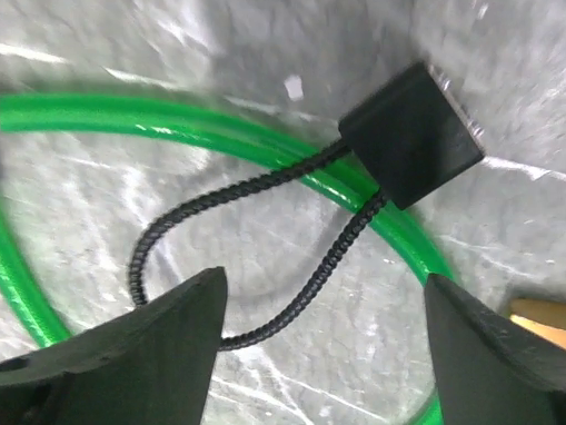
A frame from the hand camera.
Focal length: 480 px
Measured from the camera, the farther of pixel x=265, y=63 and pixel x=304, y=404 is pixel x=304, y=404.
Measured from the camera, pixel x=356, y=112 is 13.9 cm away.
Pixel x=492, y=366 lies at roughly 7.8 cm from the camera.
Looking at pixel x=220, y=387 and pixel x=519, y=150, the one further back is pixel x=220, y=387.
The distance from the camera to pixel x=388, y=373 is 21.1 cm.
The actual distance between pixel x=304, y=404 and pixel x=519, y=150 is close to 15.6 cm.
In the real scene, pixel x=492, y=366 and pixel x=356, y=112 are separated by 8.4 cm, point to point.
